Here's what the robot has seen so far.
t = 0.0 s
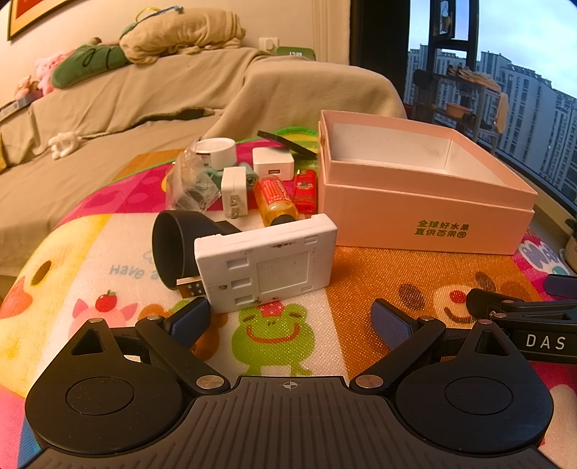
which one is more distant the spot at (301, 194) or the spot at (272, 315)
The spot at (301, 194)
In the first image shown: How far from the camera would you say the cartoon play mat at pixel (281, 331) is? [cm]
14.8 centimeters
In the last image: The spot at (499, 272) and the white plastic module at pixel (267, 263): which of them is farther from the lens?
The spot at (499, 272)
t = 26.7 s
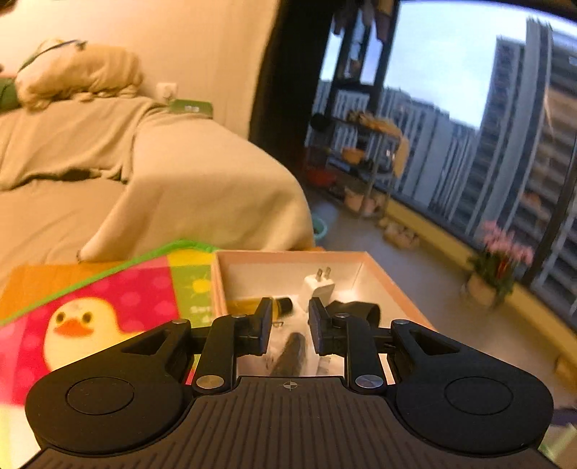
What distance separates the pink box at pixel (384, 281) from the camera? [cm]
30.7 centimeters
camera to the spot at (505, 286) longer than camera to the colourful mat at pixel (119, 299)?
Yes
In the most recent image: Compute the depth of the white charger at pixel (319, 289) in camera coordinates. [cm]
30.6 centimeters
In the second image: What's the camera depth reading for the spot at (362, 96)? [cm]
250.9 centimeters
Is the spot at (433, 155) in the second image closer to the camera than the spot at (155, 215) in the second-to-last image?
No
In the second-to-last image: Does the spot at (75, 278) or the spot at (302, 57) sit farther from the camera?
The spot at (302, 57)
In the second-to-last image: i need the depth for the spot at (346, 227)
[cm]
19.7 centimeters
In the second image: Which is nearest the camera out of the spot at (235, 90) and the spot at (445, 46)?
The spot at (235, 90)
